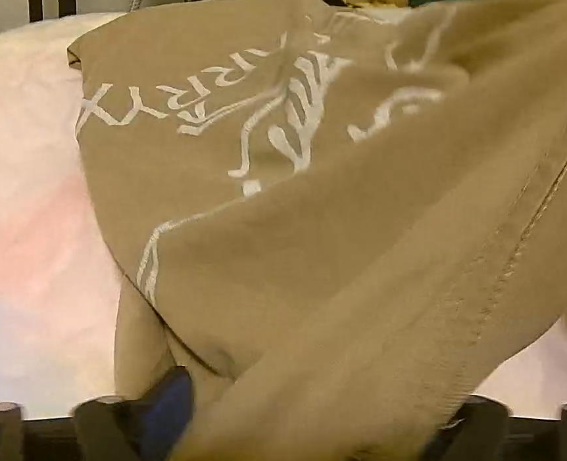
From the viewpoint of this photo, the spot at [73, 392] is 6.1 in away.
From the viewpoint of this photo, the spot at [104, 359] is 6.6 in away.
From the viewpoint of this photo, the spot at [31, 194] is 9.5 in away.
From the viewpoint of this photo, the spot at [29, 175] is 10.0 in away.
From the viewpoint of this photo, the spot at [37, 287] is 7.6 in away.
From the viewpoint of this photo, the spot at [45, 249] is 8.3 in away.
